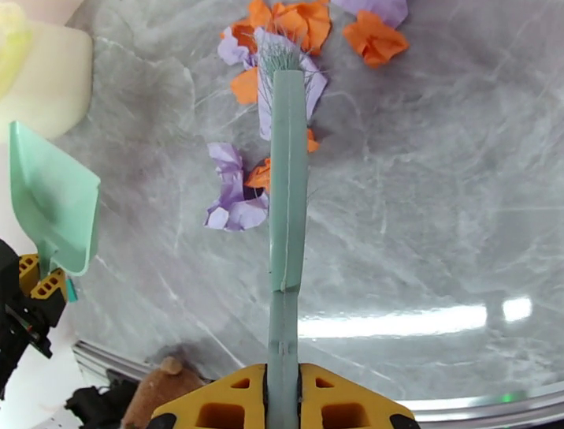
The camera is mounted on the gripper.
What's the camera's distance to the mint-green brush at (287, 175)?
8.5 centimeters.
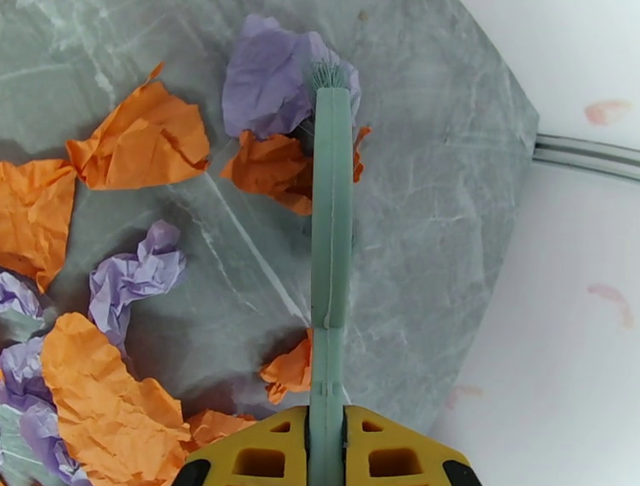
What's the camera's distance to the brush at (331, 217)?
8.4 centimeters.
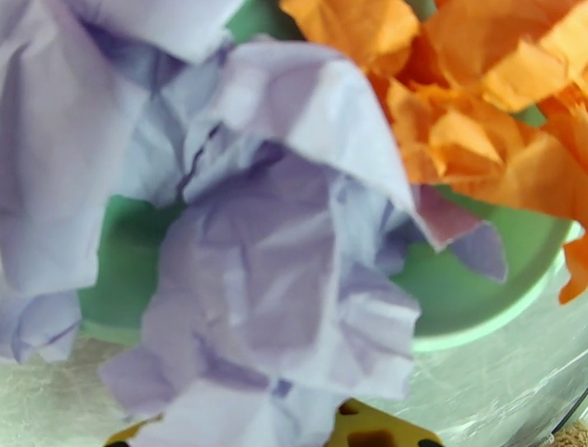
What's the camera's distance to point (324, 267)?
5.1 centimeters.
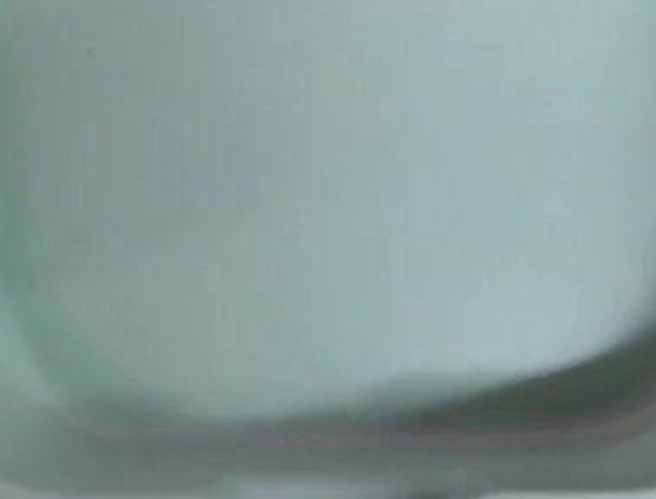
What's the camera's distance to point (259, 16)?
11.1 centimeters.
